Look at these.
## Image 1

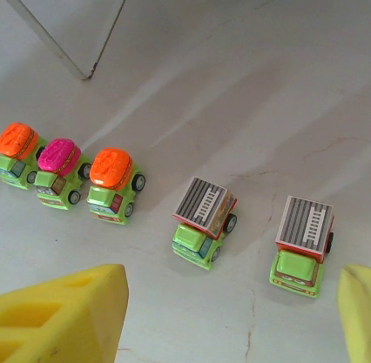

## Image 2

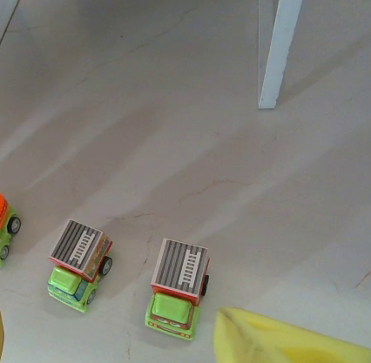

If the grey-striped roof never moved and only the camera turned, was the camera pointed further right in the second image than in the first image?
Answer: yes
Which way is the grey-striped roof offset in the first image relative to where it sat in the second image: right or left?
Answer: right
